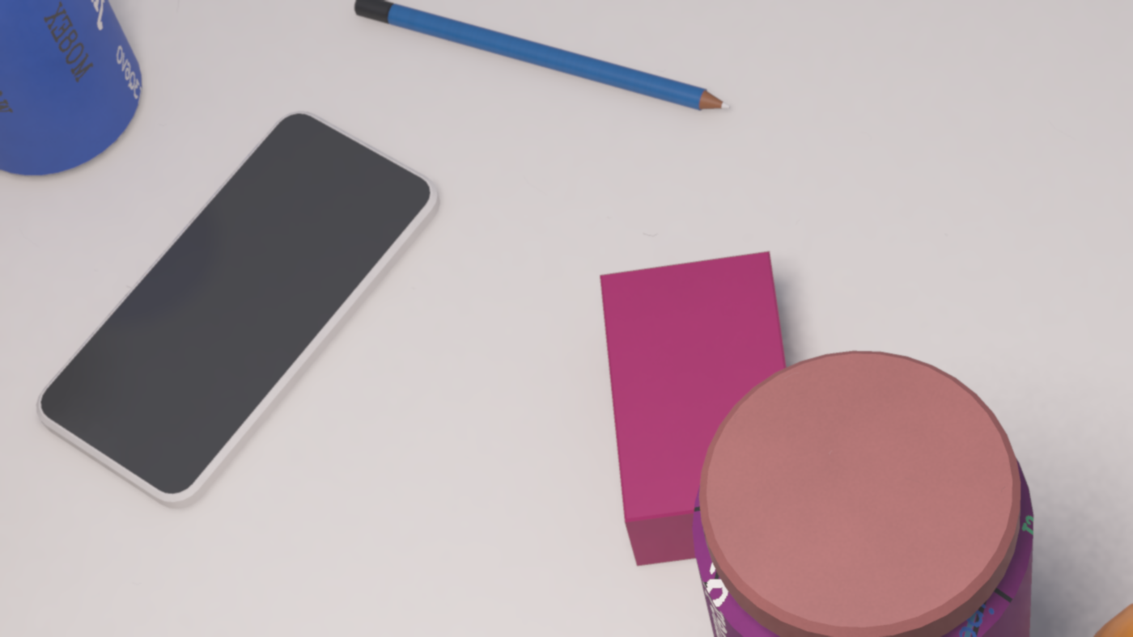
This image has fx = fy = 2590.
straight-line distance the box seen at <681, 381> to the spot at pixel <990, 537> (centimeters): 18.6
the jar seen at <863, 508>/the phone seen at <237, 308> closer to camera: jar
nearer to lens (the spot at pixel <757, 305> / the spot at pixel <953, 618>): spot at pixel <953, 618>
